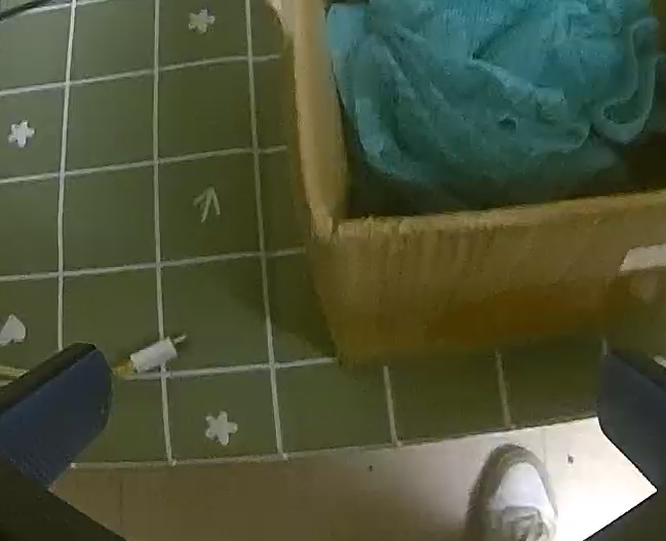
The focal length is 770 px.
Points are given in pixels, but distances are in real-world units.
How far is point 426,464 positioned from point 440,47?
0.91 m

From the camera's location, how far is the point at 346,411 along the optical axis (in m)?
0.32

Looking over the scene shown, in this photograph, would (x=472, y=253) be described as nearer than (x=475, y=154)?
Yes

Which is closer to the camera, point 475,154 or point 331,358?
point 475,154

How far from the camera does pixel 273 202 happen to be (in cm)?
34.8

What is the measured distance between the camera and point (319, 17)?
0.728 feet

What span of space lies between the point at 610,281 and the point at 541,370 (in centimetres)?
9.9

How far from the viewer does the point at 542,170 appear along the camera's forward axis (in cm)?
21.9

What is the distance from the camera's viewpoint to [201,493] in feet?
3.45

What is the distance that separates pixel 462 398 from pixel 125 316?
0.503 feet

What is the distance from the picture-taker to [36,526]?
7.1 cm

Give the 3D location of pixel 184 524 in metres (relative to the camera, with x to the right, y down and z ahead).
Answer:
(-0.213, 0.367, 1.042)

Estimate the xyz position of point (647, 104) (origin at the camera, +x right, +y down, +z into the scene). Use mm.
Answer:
(94, -48, 210)

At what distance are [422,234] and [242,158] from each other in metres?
0.20

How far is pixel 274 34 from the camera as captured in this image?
0.37 meters

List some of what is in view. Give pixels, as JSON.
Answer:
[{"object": "teal mesh bath puff", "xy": [485, 37]}]

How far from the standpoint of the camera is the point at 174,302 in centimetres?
33.8

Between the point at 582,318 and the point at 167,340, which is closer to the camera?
the point at 582,318
